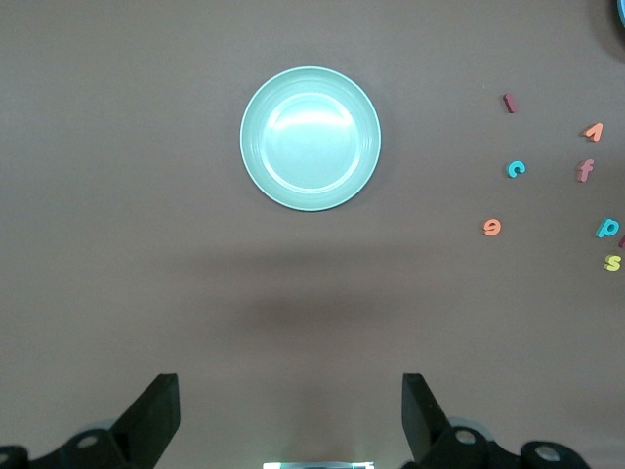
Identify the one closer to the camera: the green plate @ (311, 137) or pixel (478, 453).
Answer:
pixel (478, 453)
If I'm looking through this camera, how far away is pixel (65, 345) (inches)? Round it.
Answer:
24 in
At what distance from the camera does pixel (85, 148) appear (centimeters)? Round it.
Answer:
55 cm
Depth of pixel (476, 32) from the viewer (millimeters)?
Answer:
528 mm
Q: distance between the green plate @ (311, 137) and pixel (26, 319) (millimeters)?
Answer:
530 mm
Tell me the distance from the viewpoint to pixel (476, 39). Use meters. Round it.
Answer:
0.53 m
